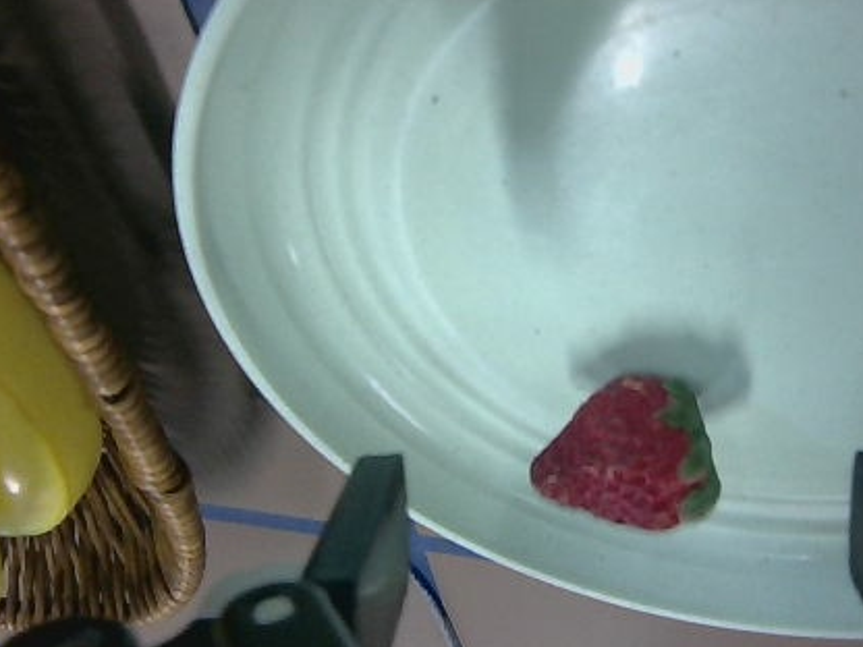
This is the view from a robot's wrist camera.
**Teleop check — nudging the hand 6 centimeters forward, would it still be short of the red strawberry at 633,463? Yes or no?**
No.

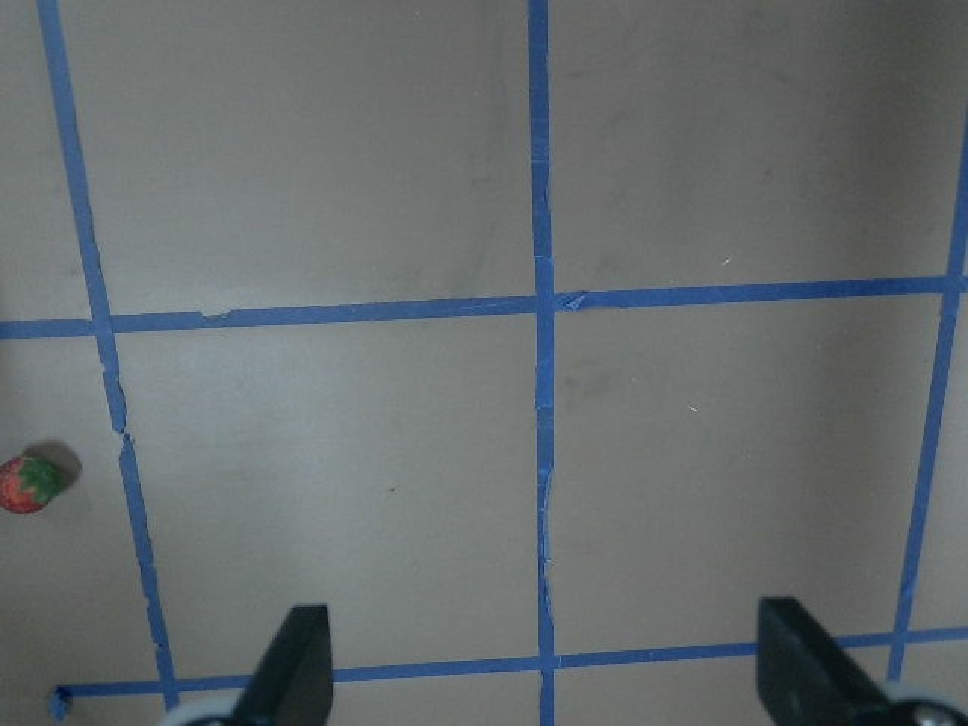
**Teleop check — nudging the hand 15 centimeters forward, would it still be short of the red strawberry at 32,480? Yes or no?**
Yes.

